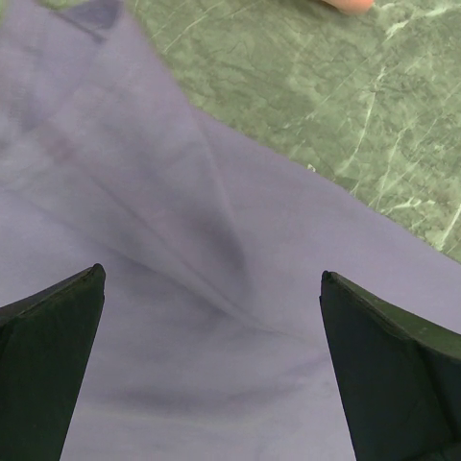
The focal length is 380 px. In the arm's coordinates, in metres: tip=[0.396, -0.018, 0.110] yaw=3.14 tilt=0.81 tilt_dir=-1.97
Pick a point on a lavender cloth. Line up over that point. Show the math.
Lavender cloth: pixel (66, 175)
Spot straight below the gripper: (161, 239)
Gap right in the picture ~ -0.054 m
Gap up in the picture ~ 0.039 m
Picture right, in the arm's axes = (cos(yaw), sin(yaw)) = (cos(3.14), sin(3.14)) = (-1.000, 0.002)
Picture up, in the arm's axes = (-sin(yaw), cos(yaw)) = (-0.002, -1.000)
Move = gap right * picture right + gap up * picture up = -0.054 * (-1.000, 0.002) + 0.039 * (-0.002, -1.000) = (0.054, -0.039) m
New position = tip + move = (0.396, -0.018) + (0.054, -0.039) = (0.450, -0.057) m
Distance to move = sqrt(0.054**2 + (-0.039)**2) = 0.067 m
Lined up before moving (within 0.02 m)? 0.067 >= 0.02, so no
